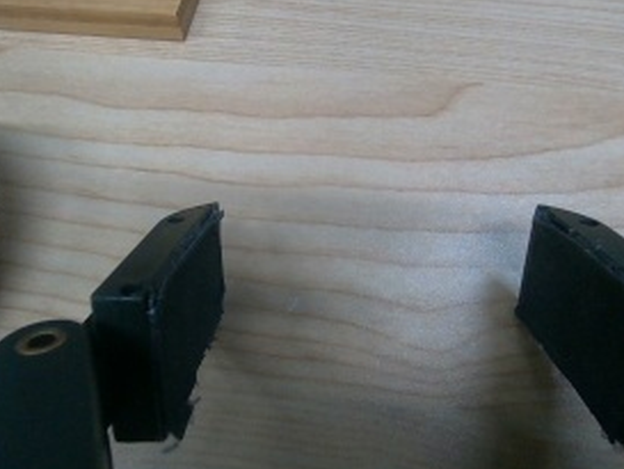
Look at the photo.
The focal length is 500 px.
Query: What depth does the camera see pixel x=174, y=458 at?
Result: 9.3 centimeters
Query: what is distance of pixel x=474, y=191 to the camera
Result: 11.8 centimeters
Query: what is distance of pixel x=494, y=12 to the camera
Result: 14.7 centimeters
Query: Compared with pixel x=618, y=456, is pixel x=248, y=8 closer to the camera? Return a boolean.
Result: False
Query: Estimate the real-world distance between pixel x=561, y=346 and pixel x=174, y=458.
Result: 7.1 centimeters
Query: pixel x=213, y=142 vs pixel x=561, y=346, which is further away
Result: Pixel x=213, y=142
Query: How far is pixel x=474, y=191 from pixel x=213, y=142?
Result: 6.6 centimeters
